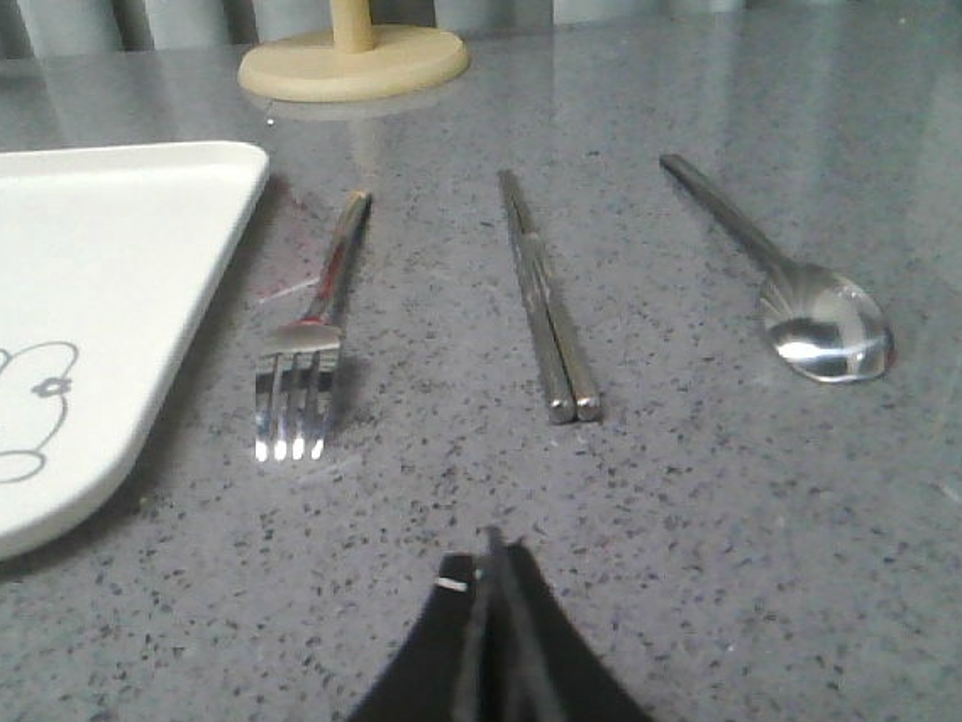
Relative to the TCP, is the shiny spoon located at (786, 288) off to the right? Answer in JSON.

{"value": true}

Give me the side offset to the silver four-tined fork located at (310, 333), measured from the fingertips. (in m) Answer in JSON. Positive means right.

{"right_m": -0.053}

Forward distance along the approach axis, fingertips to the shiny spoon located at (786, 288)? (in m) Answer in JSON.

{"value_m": 0.177}

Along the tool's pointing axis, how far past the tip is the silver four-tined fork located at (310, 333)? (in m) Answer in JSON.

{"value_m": 0.139}

